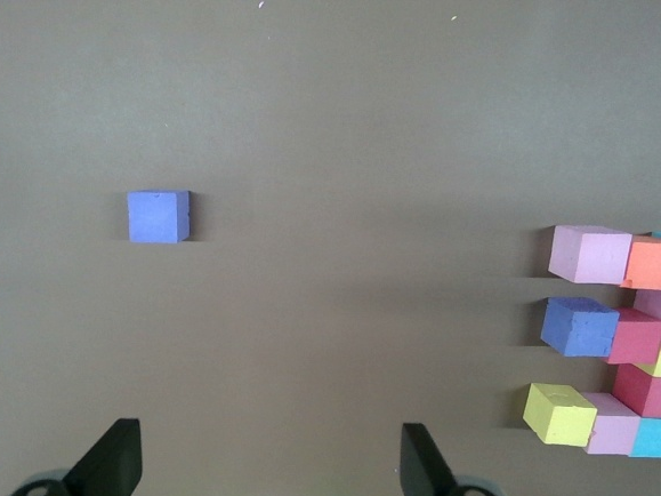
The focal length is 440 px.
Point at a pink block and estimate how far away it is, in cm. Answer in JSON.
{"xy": [636, 342], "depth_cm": 56.0}
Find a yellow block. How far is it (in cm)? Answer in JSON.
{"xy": [558, 414], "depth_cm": 58.4}
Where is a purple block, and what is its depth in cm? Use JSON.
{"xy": [617, 425], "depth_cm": 59.0}
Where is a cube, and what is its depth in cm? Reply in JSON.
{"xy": [588, 252], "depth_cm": 52.7}
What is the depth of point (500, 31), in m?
0.521
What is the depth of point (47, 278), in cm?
60.5
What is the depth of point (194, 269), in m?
0.600
